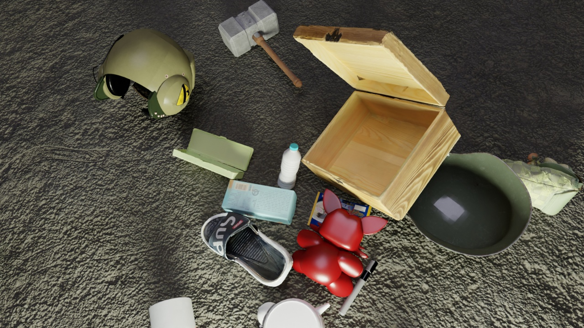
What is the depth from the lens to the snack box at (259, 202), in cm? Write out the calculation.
Edge pixels: (224, 195), (295, 208)
Physical span across the view ≈ 17.8 cm
Span in pixels = sqrt((295 - 224)^2 + (208 - 195)^2) = 72 px
Focal length ≈ 420 px
Depth = focal length * physical span / span in pixels = 420 * 17.8 / 72 = 103.8 cm
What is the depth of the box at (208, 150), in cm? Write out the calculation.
Edge pixels: (173, 149), (243, 175)
Physical span across the view ≈ 19.3 cm
Span in pixels = sqrt((243 - 173)^2 + (175 - 149)^2) = 75 px
Depth = focal length * physical span / span in pixels = 420 * 19.3 / 75 = 108.1 cm
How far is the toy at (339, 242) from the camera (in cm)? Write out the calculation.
Edge pixels: (378, 216), (336, 296)
Physical span across the view ≈ 19.8 cm
Span in pixels = sqrt((378 - 336)^2 + (296 - 216)^2) = 90 px
Depth = focal length * physical span / span in pixels = 420 * 19.8 / 90 = 92.4 cm
